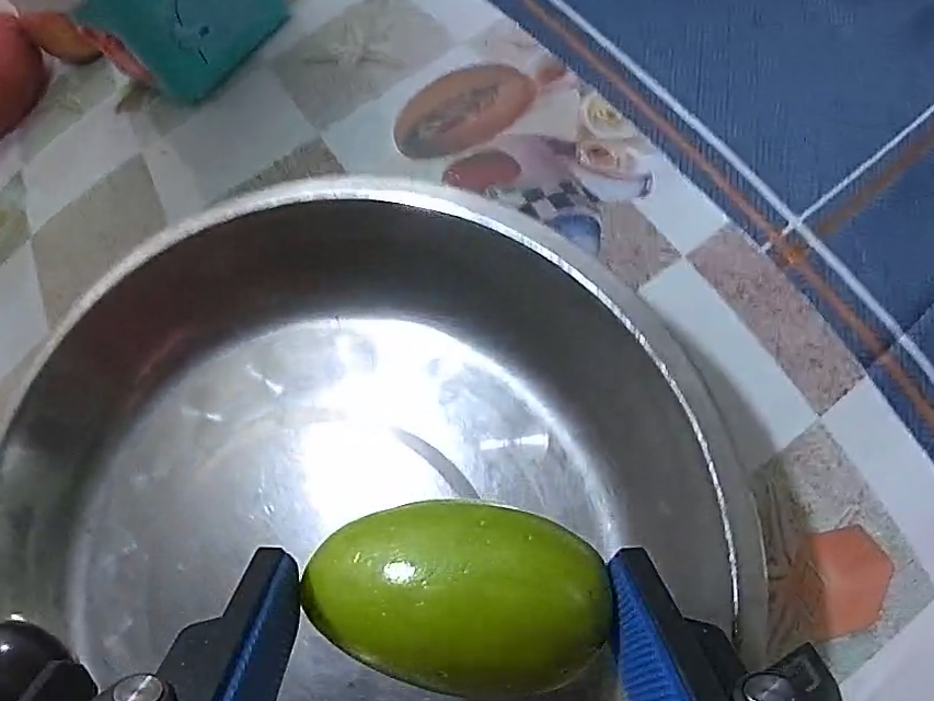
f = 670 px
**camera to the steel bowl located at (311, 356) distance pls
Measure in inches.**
around 8.2 inches

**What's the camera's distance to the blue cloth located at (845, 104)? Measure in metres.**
around 0.195 metres

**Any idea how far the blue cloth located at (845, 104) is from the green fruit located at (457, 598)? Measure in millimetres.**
around 217 millimetres

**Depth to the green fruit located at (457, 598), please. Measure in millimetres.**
around 106 millimetres

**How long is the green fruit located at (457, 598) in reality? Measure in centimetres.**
around 5.5 centimetres

